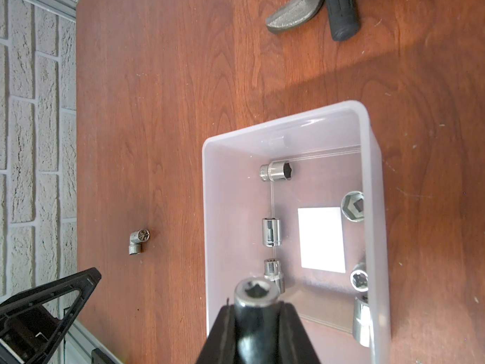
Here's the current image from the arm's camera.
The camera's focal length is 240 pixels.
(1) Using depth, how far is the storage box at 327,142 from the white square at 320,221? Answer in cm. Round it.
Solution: 6 cm.
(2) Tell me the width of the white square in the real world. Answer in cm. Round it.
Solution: 3 cm.
